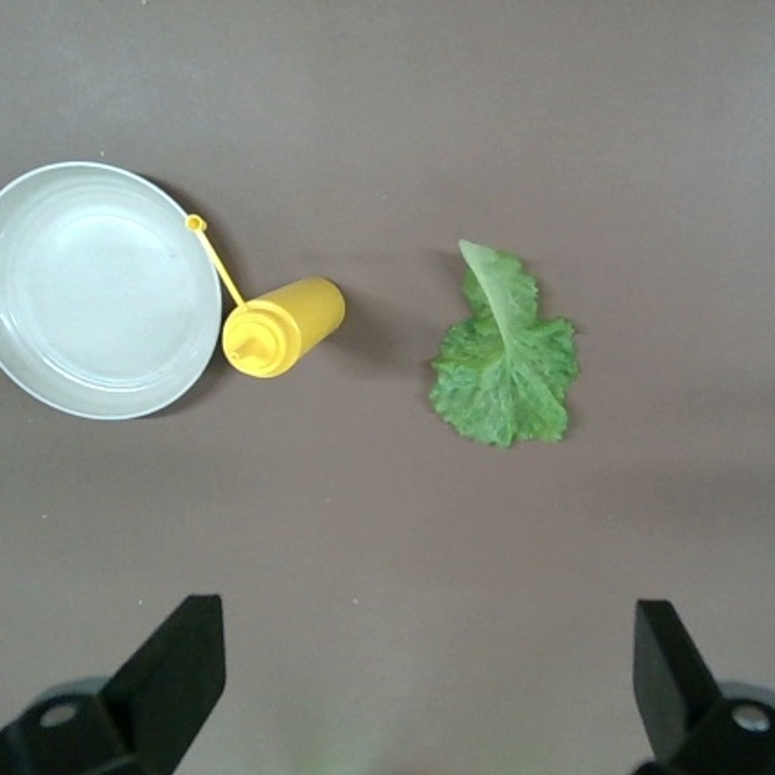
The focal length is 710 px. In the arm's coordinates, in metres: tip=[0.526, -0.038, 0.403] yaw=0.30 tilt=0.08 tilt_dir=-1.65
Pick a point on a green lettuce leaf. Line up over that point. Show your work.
Green lettuce leaf: at (503, 360)
Where the gripper would land: (476, 342)
Offset right in the picture ≈ 0.020 m
Offset up in the picture ≈ -0.013 m
Picture right, in the arm's axes = (cos(yaw), sin(yaw)) = (cos(0.30), sin(0.30)) = (0.955, 0.296)
Picture up, in the arm's axes = (-sin(yaw), cos(yaw)) = (-0.296, 0.955)
Move = offset right * picture right + offset up * picture up = 0.020 * (0.955, 0.296) + (-0.013) * (-0.296, 0.955) = (0.023, -0.006) m
New position = tip + move = (0.526, -0.038) + (0.023, -0.006) = (0.549, -0.044) m
Distance to move = sqrt(0.023^2 + (-0.006)^2) = 0.024 m
Lined up already (within 0.02 m)? 0.024 >= 0.02, so no
